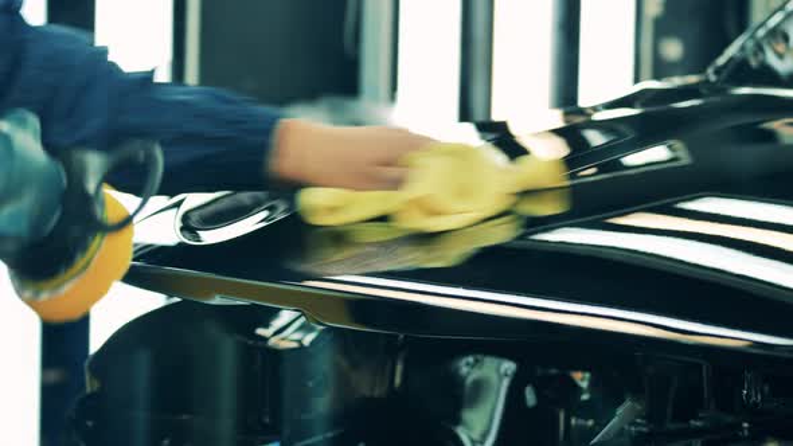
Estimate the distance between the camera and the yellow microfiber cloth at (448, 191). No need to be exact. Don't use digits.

One hundred thirty-nine centimetres.

